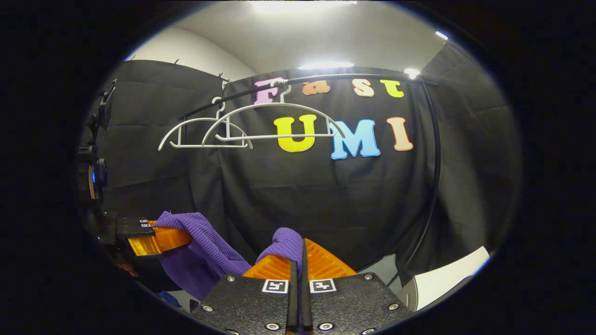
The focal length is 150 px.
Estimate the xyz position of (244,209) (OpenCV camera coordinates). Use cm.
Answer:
(-42.9, 34.9, 109.3)

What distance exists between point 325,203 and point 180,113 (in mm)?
1357

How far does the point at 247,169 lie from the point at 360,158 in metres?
0.856

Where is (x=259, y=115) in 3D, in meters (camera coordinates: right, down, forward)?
(-0.325, -0.522, 1.131)

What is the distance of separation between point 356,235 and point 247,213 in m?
0.902

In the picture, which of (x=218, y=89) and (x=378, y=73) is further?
(x=218, y=89)

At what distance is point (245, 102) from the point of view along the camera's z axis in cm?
113.4

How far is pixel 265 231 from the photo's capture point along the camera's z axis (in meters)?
1.085

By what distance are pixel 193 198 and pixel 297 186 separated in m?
0.781

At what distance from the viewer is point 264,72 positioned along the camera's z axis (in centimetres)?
238.7

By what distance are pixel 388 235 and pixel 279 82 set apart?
1421 mm

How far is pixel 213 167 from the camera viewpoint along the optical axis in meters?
1.031

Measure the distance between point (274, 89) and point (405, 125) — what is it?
115.1 cm

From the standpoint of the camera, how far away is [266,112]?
44.24 inches

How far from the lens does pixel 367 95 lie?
0.978 metres

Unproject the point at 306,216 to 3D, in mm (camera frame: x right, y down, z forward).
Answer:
(59, 383, 1053)

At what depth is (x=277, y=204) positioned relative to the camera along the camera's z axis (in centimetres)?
107.5

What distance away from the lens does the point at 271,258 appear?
9.9 cm

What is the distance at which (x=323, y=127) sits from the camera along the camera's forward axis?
3.504 ft
